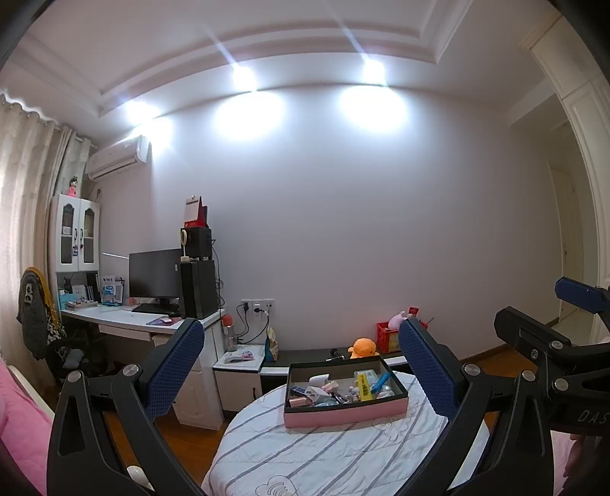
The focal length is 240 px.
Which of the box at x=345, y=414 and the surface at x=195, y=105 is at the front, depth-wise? That's the box at x=345, y=414.
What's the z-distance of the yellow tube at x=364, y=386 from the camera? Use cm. Maybe 46.9 cm.
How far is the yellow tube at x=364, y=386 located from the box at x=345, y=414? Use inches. That's roughly 3.4 in.
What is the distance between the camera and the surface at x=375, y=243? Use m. The depth is 1.636 m.
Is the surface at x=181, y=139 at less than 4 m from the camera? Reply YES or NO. YES
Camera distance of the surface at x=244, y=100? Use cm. About 174.0 cm from the camera.
